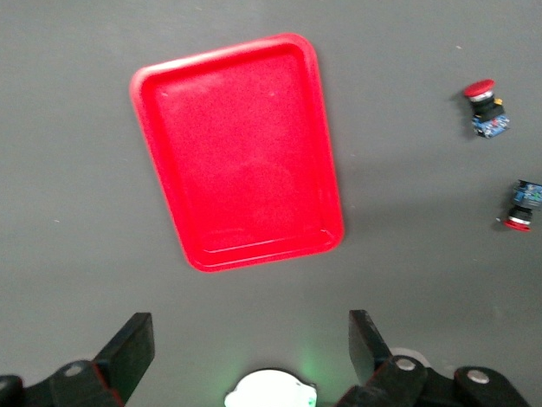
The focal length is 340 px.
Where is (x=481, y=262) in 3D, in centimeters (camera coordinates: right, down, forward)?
(37.3, 10.5, 58.4)

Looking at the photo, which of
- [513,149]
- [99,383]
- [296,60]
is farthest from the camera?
[513,149]

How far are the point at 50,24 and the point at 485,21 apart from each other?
1.989 ft

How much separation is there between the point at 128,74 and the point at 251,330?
485 mm

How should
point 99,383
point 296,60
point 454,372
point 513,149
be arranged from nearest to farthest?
1. point 99,383
2. point 296,60
3. point 513,149
4. point 454,372

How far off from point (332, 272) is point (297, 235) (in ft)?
0.316

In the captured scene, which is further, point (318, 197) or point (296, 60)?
point (318, 197)

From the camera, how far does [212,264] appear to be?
22.38 inches

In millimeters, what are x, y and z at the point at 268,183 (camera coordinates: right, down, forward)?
(-3, -33, 543)

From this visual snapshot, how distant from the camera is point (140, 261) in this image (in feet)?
1.932

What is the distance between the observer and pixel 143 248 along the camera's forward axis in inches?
22.86

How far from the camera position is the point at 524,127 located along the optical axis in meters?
0.510

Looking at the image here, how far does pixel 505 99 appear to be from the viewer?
1.630ft

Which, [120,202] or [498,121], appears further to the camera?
[120,202]

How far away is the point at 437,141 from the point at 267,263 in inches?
13.46

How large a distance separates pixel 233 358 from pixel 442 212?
474 mm

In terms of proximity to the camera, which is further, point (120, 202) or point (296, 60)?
point (120, 202)

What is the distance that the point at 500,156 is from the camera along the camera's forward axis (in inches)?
20.66

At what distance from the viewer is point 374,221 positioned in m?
0.562

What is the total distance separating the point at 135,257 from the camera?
586 mm

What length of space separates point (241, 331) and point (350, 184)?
343 millimetres

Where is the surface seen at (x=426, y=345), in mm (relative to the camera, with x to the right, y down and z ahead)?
(302, 277, 643)

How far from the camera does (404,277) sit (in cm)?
59.5
